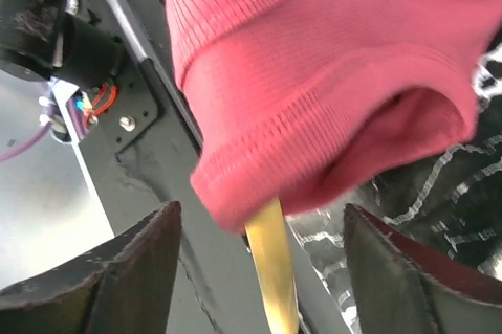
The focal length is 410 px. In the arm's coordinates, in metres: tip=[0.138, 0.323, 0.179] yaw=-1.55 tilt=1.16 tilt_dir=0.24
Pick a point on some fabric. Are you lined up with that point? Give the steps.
Fabric: at (324, 71)
Where the gripper would land if lowered vertically: (368, 234)
Gap right in the image ~ 0.039 m (measured in the arm's xy plane; from this camera angle, the point appears left of the landing spot)
Gap up in the image ~ 0.032 m
Image right, in the arm's axes = (cos(yaw), sin(yaw)) = (cos(-1.55), sin(-1.55)) = (0.021, -1.000)
Image up, in the arm's axes = (-sin(yaw), cos(yaw)) = (1.000, 0.021)
Move = gap right * image right + gap up * image up = 0.039 * (0.021, -1.000) + 0.032 * (1.000, 0.021) = (0.033, -0.038) m
New position = tip + move = (0.138, 0.323) + (0.033, -0.038) = (0.171, 0.285) m
Length of the move = sqrt(0.033**2 + (-0.038)**2) = 0.050 m
Lined up (within 0.02 m)? 0.050 >= 0.02, so no
